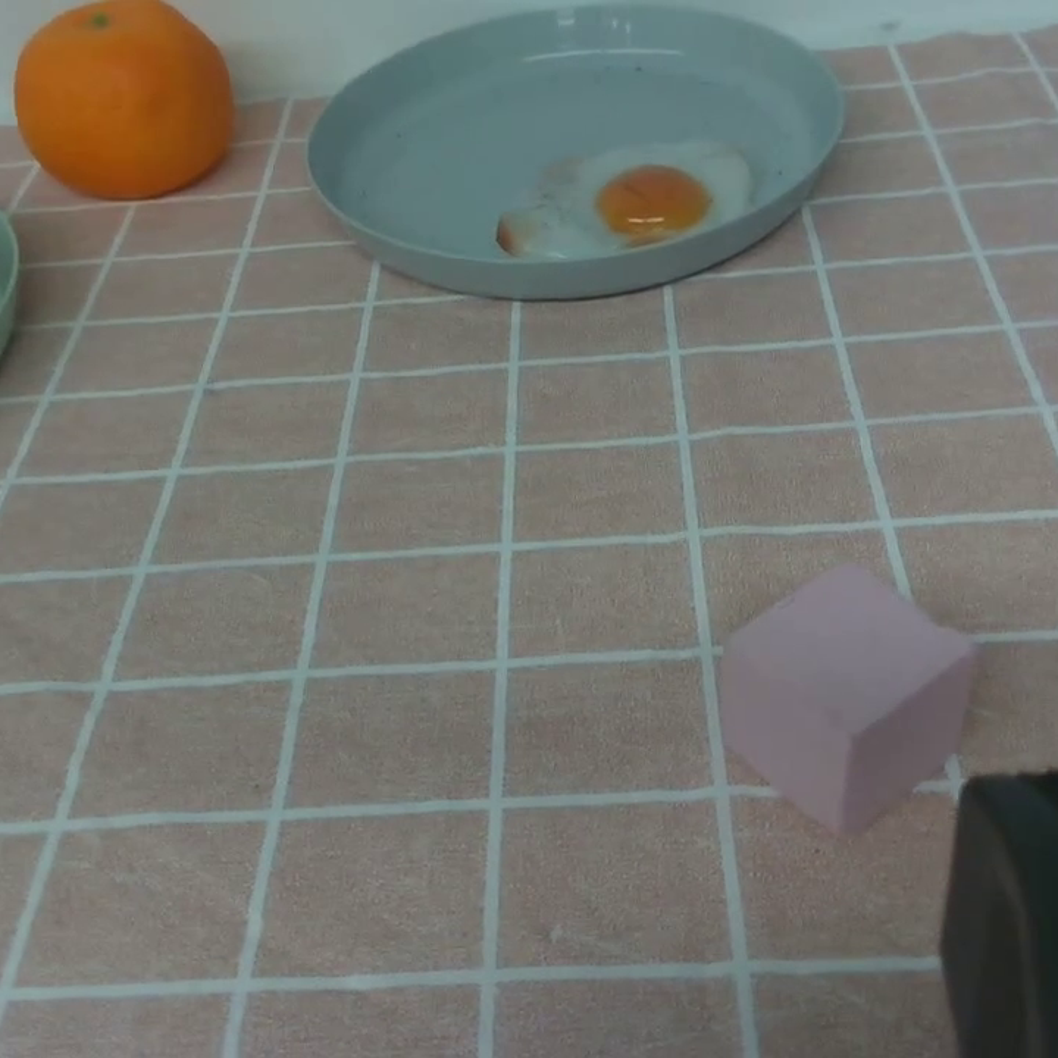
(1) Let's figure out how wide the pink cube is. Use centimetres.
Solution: 4.9cm
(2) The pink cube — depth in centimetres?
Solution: 25.3cm
